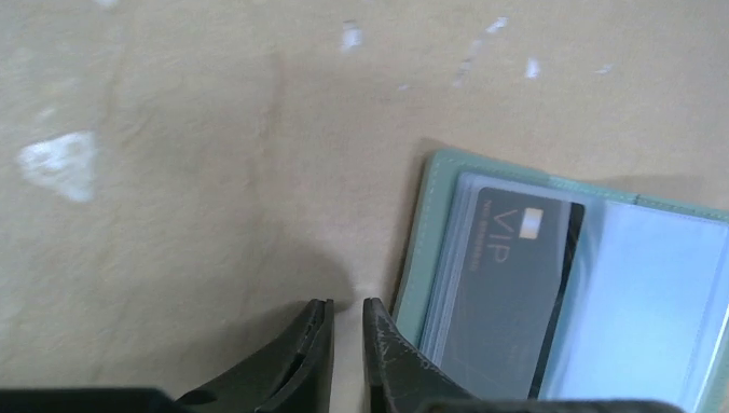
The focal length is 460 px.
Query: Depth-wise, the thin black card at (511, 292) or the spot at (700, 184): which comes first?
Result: the thin black card at (511, 292)
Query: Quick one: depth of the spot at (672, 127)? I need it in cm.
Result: 20.6 cm
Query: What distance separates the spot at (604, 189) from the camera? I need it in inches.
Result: 7.7 in
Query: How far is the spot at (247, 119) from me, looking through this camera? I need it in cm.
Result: 13.3 cm
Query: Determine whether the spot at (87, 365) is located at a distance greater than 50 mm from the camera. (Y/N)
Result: Y
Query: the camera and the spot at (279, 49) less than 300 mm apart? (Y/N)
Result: Y
